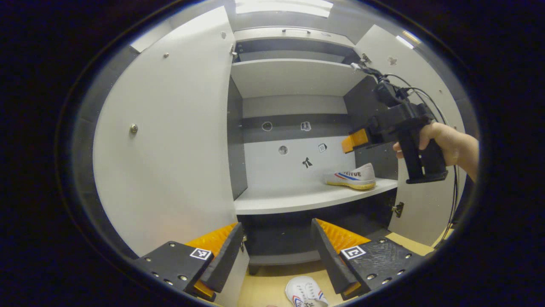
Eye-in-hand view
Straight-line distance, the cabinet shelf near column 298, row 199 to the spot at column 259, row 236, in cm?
25.4 cm
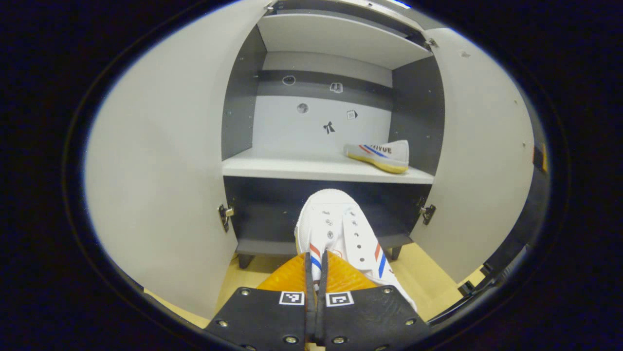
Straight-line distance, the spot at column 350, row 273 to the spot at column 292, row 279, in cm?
4.0 cm
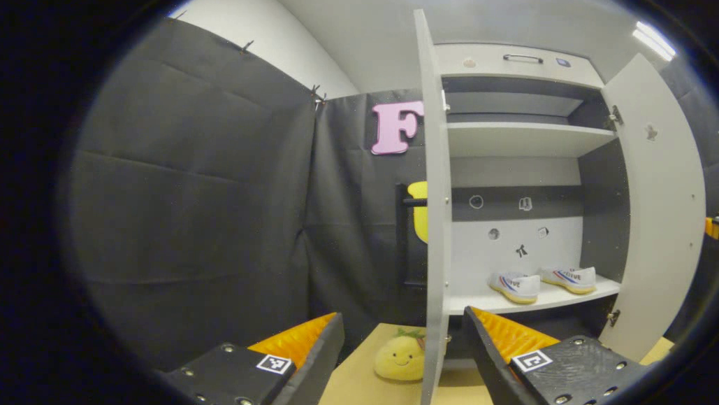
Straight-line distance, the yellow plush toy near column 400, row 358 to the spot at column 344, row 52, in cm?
330.8 cm
